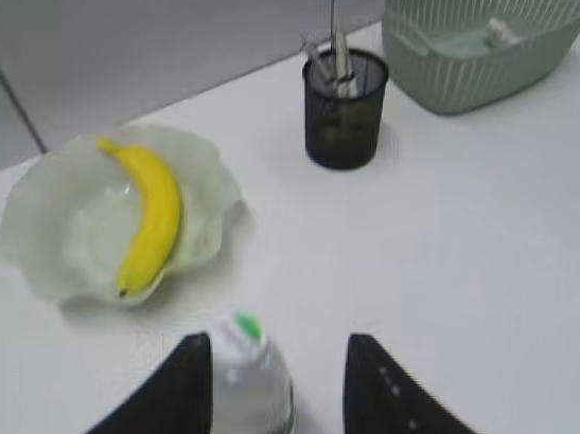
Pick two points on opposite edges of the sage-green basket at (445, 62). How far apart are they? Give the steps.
Actual span ≈ 19.2 cm
Opposite edges: (386, 55), (564, 55)
Span in pixels = 564 - 386 = 178 px
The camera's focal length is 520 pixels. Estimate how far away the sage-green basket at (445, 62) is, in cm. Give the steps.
Distance from the camera = focal length × actual span / span in pixels = 520 × 19.2 / 178 = 56.1 cm
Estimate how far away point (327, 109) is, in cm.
48.9
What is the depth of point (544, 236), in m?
0.483
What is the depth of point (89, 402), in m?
0.417
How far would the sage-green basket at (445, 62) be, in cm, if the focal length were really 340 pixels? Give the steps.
Distance from the camera = focal length × actual span / span in pixels = 340 × 19.2 / 178 = 36.7 cm
